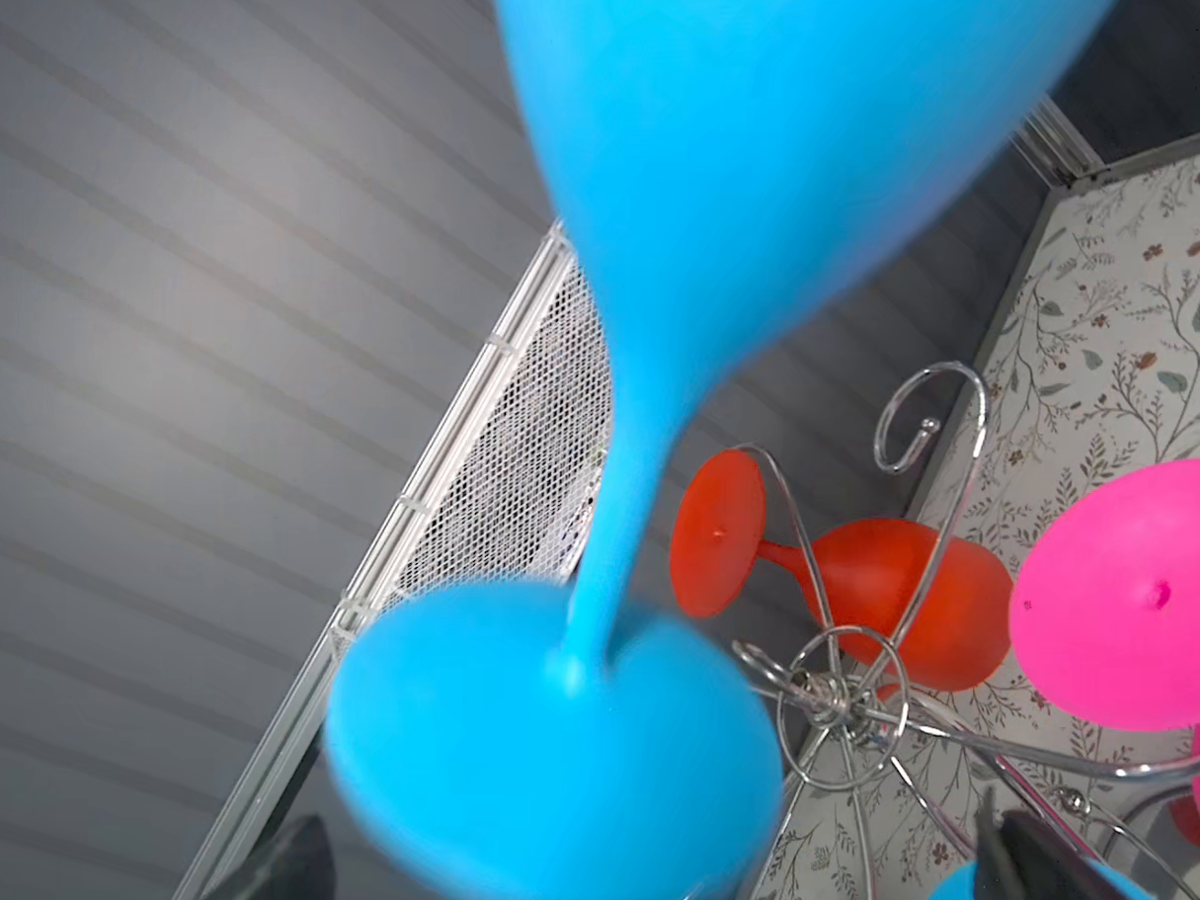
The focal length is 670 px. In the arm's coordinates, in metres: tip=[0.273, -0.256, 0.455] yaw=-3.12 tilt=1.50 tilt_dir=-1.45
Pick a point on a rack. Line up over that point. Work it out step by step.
Rack: at (844, 706)
Spot straight below the gripper: (657, 846)
Error right in the image ≈ -0.043 m (measured in the arm's xy plane; from this camera angle, the point appears right of the landing spot)
Error up in the image ≈ 0.103 m
Image right, in the arm's axes = (cos(yaw), sin(yaw)) = (cos(-3.12), sin(-3.12)) = (-1.000, -0.022)
Image up, in the arm's axes = (-sin(yaw), cos(yaw)) = (0.022, -1.000)
Move = error right × image right + error up × image up = -0.043 × (-1.000, -0.022) + 0.103 × (0.022, -1.000) = (0.045, -0.102) m
Target = tip + move = (0.273, -0.256) + (0.045, -0.102) = (0.318, -0.358) m
Distance to move = √(0.045² + (-0.102)²) = 0.111 m
Lined up before moving (within 0.02 m)? 0.111 ≥ 0.02, so no
